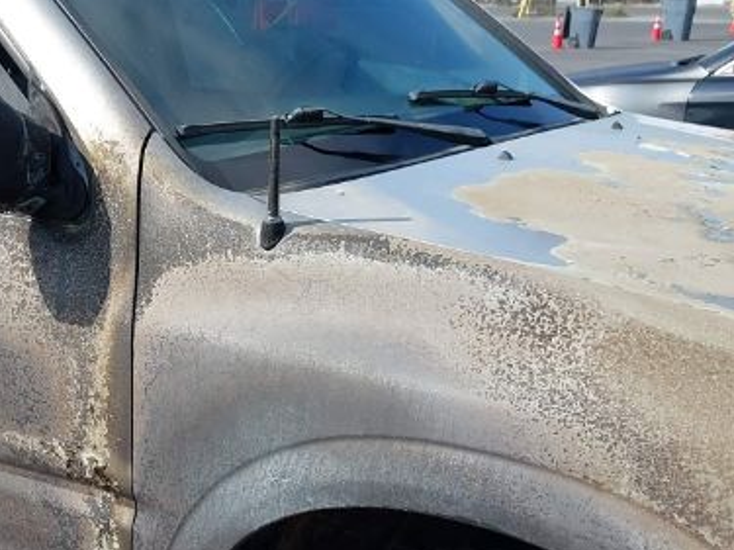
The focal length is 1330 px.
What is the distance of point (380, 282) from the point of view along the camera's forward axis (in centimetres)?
197

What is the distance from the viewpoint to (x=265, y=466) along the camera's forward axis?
202cm

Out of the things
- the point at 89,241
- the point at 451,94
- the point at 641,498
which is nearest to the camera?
the point at 641,498

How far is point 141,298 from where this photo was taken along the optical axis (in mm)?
2133

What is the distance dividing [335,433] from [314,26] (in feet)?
3.84

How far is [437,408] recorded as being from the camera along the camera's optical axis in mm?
1882

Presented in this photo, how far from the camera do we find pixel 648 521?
1.76 meters

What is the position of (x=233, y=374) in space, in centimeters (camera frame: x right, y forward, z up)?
(-21, 205, -15)

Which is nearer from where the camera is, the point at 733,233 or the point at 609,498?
the point at 609,498

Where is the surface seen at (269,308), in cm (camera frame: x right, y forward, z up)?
(-15, 204, -5)

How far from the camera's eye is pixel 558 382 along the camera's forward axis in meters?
1.82

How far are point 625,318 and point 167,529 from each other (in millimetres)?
819

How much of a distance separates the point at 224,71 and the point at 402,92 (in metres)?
0.49

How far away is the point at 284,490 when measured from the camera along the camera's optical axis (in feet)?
6.54

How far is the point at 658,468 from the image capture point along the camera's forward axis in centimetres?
175

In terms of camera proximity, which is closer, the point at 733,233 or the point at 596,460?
the point at 596,460

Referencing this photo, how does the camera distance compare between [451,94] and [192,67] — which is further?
[451,94]

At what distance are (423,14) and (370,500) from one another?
1.62m

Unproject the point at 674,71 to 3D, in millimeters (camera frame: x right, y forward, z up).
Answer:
(1761, 8146, 1171)

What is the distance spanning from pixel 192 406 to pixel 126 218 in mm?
330

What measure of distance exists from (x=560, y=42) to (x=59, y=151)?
2821 cm

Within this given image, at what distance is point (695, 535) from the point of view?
1.73 metres

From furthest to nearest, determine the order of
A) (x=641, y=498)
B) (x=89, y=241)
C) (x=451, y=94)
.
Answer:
1. (x=451, y=94)
2. (x=89, y=241)
3. (x=641, y=498)
